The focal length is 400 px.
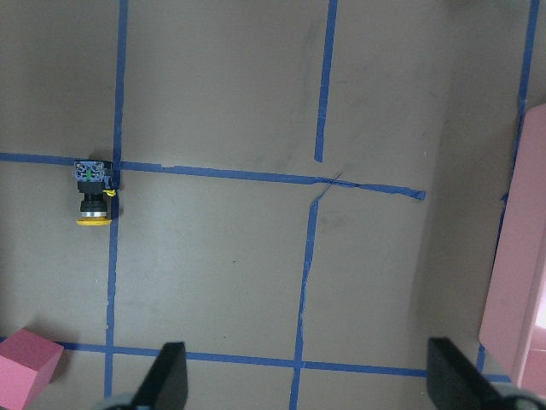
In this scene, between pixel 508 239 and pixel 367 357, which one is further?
pixel 367 357

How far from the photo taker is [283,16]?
17.95 inches

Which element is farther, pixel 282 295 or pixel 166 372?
pixel 282 295

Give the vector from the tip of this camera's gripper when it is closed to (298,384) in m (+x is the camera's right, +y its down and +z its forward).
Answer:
(0.019, 0.173, 0.353)

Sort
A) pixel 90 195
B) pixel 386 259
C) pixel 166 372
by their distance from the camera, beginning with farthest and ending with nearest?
pixel 386 259 → pixel 90 195 → pixel 166 372

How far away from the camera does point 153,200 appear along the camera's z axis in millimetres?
484

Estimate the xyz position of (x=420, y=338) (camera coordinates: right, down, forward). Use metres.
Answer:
(0.186, 0.168, 0.504)

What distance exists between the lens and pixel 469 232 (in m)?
0.487

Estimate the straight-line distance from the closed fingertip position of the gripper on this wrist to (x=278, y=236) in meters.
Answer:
0.329

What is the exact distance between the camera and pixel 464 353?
0.507 metres

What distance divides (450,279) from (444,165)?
143mm

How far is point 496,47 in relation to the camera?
0.460 m

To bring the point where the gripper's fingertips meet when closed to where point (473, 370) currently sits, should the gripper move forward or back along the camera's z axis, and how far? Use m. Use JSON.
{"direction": "back", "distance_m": 0.041}

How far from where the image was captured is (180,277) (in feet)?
1.625

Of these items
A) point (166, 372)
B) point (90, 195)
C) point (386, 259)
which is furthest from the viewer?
point (386, 259)

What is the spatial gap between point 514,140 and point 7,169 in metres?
0.613

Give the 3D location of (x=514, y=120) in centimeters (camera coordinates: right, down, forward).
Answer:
(28.7, -10.3, 47.0)

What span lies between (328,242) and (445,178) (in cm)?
16.0

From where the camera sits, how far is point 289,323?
1.648 feet

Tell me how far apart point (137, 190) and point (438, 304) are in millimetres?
399

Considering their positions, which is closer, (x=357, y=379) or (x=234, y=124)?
(x=234, y=124)

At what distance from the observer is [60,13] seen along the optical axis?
456 mm

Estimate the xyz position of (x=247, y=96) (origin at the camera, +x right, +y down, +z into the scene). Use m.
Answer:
(-0.031, -0.129, 0.467)

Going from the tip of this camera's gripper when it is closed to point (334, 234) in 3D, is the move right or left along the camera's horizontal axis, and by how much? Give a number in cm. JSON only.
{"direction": "right", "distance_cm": 6.3}

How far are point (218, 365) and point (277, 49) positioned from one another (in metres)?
0.396

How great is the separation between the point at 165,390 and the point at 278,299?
15.22 inches

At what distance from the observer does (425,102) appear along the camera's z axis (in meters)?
0.468
